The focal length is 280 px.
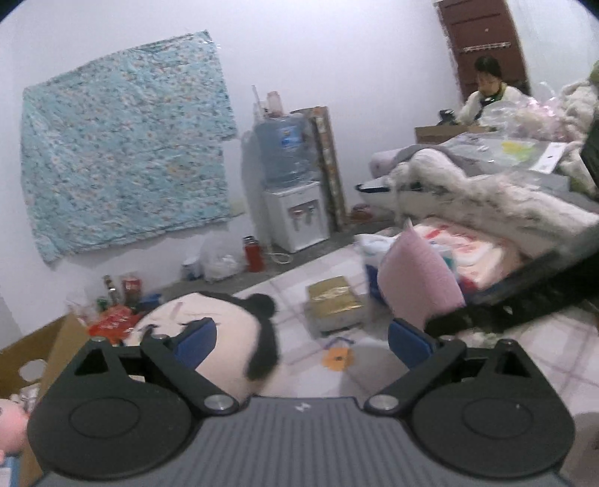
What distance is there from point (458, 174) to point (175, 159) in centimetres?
145.6

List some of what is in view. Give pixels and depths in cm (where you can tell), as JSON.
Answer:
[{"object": "furry blanket", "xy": [467, 187], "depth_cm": 35.1}, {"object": "seated person", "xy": [486, 93]}, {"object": "gold box", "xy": [333, 299], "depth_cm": 33.1}]

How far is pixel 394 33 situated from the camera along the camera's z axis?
1707mm

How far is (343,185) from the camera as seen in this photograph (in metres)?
1.842

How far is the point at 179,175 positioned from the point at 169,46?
0.817 metres

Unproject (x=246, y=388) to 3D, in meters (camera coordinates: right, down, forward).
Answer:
(-0.041, 0.098, 0.188)

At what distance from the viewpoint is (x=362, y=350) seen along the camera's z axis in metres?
0.289

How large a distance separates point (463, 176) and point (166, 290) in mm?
1578

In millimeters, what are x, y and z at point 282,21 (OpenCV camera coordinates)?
(-131, -1524, 1381)

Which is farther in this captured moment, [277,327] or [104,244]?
[104,244]

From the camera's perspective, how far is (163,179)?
1.392m

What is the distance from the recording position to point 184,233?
154.8 centimetres

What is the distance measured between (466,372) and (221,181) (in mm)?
1636

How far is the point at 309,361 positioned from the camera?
0.292m

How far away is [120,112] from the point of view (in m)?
1.162

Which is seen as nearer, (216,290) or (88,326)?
(88,326)

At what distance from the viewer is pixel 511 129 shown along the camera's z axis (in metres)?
0.442
